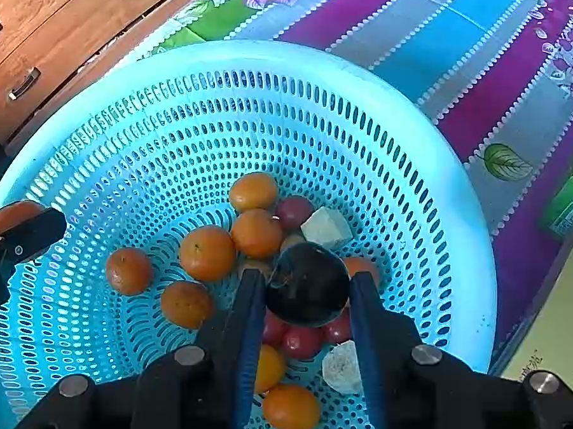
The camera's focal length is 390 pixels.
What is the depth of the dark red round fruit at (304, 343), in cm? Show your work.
True size ≈ 2.8 cm
Edge pixels: (281, 341), (322, 345)
Size in pixels = √((322 − 281)² + (345 − 341)²) = 41 px
Depth = focal length × true size / size in pixels = 390 × 2.8 / 41 = 26.6 cm
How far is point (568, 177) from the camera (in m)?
0.231
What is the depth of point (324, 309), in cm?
11.7
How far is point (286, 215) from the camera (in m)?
0.300
